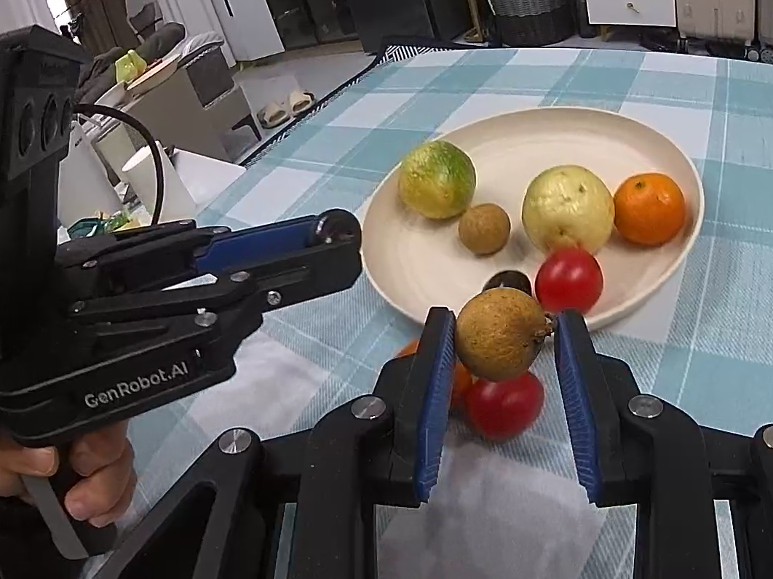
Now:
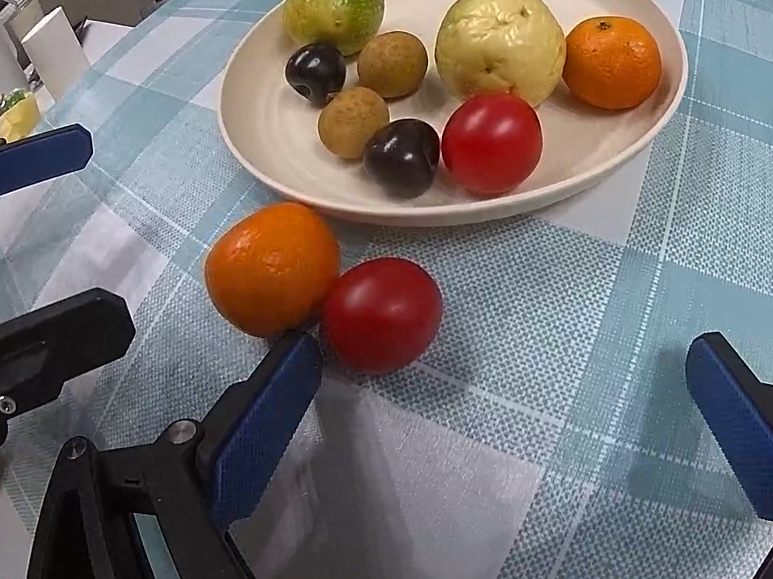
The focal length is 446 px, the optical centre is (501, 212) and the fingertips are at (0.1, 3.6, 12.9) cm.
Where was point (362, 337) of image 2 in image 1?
[492, 418]
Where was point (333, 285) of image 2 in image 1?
[471, 385]
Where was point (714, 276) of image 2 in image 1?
[731, 357]
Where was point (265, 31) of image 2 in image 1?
[382, 196]
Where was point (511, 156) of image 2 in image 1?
[582, 293]
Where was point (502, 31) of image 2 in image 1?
[568, 206]
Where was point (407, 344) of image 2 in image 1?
[521, 420]
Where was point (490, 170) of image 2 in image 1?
[568, 304]
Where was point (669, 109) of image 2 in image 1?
[693, 236]
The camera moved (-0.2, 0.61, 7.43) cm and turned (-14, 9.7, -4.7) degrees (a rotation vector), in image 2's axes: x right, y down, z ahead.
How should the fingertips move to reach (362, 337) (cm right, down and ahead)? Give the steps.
Match in image 1: (492, 418)
Lens distortion: too large to triangulate
Depth ≈ 11.0 cm
Right of the camera ≈ -3.7 cm
Down from the camera ≈ 3.3 cm
From the fingertips = (right, down, depth) − fingertips = (-3.7, 3.3, 11.0) − (0.1, 3.6, 12.9) = (-3.8, -0.3, -1.9) cm
Is that point where the fingertips would close? maybe
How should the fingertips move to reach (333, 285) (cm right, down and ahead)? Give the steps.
Match in image 1: (471, 385)
Lens distortion: too large to triangulate
Depth ≈ 12.4 cm
Right of the camera ≈ -5.0 cm
Down from the camera ≈ 2.2 cm
From the fingertips = (right, down, depth) − fingertips = (-5.0, 2.2, 12.4) − (0.1, 3.6, 12.9) = (-5.1, -1.4, -0.5) cm
Is that point where the fingertips would close? no
